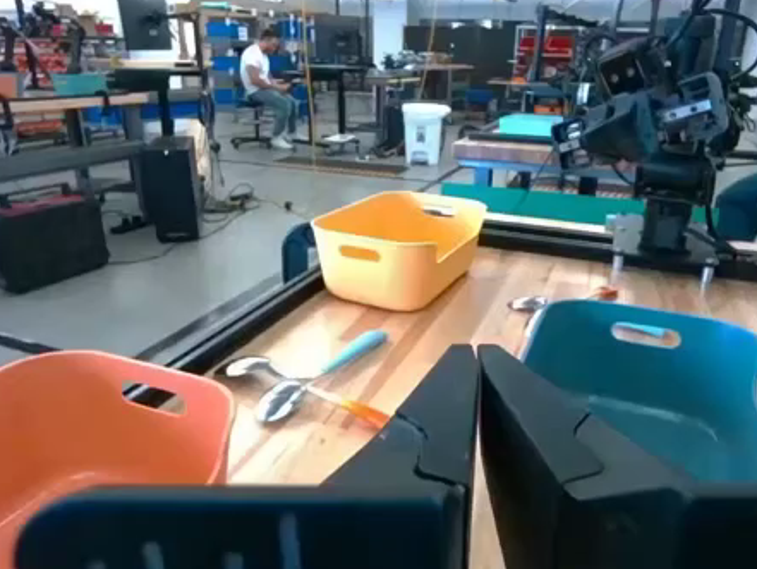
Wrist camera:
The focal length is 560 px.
What advance is still needed to bring the fingertips level with the dark blue bin @ (670, 392)?
A) 42 centimetres
B) 27 centimetres
C) 17 centimetres
B)
What forward advance puts the fingertips level with the orange plastic bin @ (36, 434)?
A) 4 centimetres
B) 6 centimetres
C) 10 centimetres
D) 17 centimetres
D)
Left or right: which way must the jaws travel to line up with the orange plastic bin @ (36, 434)?
A) left
B) right
A)
Operator check: the dark blue bin @ (670, 392) left or right of TCP?
A) left
B) right
B)
